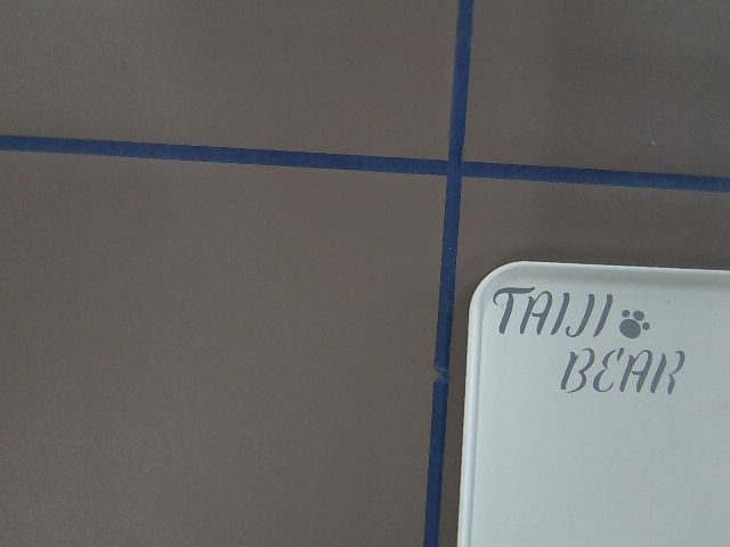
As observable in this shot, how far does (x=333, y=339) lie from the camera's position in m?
0.351

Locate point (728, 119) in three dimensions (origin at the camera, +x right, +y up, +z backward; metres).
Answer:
(0.238, 0.103, -0.346)

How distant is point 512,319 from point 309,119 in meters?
0.187

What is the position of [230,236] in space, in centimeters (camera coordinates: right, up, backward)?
(-8.8, 2.6, -34.8)

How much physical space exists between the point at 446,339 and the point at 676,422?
164 mm

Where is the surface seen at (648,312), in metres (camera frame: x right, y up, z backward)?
(0.186, -0.024, -0.349)

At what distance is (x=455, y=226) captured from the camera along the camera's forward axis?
1.143 feet

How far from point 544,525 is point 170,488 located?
0.251 metres

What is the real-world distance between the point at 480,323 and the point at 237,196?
0.179 metres

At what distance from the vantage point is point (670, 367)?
13.83 inches

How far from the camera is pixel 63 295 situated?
34.9 cm

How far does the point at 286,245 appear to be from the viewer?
348 mm

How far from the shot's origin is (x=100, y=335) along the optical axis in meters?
0.351

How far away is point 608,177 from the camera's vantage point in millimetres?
348

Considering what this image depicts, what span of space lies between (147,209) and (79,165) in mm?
53

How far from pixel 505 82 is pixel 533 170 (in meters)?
0.060

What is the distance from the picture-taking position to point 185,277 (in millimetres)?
349

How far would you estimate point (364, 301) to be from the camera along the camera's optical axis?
1.149ft
